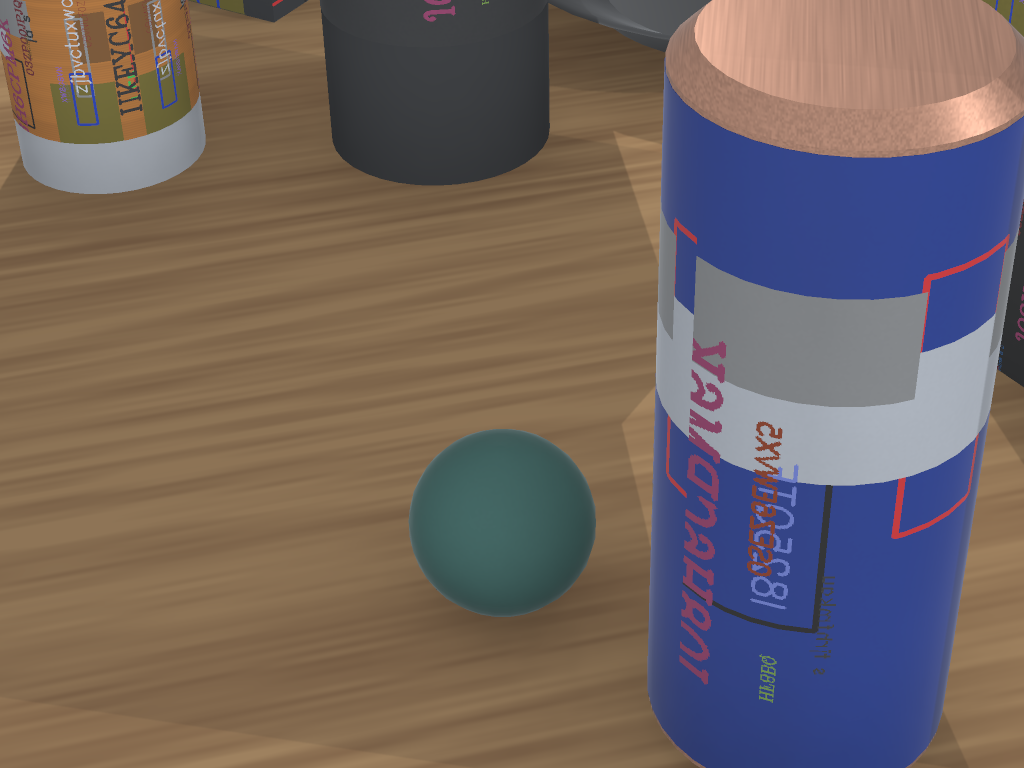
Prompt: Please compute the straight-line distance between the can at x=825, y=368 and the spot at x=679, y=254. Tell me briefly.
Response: I get 1.1 inches.

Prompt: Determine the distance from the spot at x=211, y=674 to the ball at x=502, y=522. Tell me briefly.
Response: Close to 2.5 inches.

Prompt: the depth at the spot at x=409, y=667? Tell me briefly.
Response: The spot at x=409, y=667 sits about 14.2 inches away.

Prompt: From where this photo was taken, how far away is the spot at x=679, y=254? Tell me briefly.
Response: 11.0 inches.

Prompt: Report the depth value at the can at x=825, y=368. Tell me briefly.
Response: Looks like 10.7 inches.

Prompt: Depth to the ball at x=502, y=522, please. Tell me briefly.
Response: Depth: 13.7 inches.

